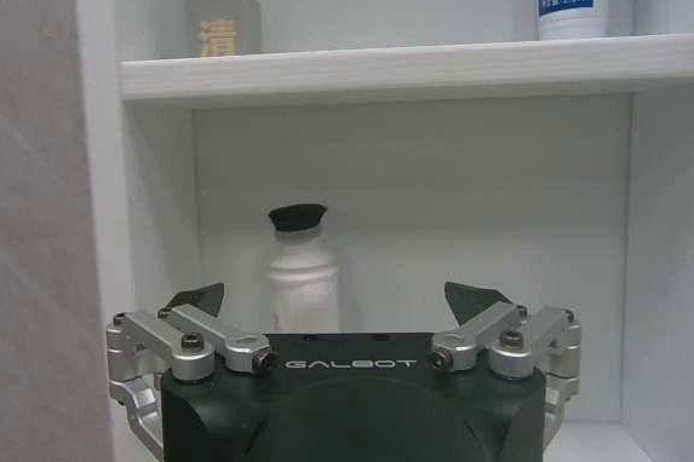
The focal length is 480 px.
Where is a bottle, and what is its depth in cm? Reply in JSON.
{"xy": [302, 266], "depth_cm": 25.1}
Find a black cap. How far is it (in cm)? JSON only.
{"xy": [293, 218], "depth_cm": 25.6}
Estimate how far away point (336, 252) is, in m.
0.307
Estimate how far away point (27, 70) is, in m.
0.326
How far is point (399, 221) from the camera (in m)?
0.302
